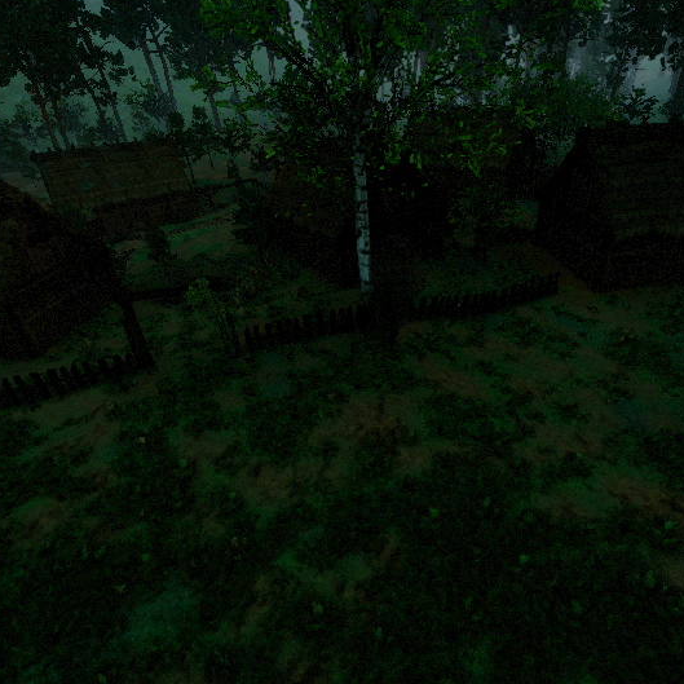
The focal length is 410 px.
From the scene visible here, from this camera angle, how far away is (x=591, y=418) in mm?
14534

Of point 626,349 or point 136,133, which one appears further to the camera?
point 136,133

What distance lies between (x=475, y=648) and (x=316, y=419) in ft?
26.0

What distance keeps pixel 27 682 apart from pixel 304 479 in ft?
22.1

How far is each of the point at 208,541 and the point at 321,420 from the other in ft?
16.5

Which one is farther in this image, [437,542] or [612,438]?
[612,438]

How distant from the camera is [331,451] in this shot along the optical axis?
42.6 feet

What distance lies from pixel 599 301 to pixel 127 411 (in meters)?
23.0

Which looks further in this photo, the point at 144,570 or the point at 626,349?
the point at 626,349

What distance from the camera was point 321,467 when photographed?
12581 mm

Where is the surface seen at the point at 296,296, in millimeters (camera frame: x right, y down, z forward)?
(-2433, -2515, 22746)

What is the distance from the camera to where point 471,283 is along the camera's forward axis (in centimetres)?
2506

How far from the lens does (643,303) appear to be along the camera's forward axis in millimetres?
20950

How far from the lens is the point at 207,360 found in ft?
60.8

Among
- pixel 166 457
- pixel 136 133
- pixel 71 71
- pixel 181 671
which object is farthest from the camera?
pixel 136 133

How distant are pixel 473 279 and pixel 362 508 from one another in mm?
18275

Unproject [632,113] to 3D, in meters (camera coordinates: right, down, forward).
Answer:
(44.14, -34.73, 59.95)

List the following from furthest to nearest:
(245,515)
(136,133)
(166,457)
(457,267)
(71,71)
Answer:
(136,133) > (71,71) > (457,267) > (166,457) > (245,515)

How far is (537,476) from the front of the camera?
11.6 metres

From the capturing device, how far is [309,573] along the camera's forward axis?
9740 mm

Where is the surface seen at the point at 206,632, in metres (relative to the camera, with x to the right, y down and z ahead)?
(-2.78, 5.99, 8.82)

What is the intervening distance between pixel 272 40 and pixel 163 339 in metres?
15.8

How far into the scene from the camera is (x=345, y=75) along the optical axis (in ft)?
32.1
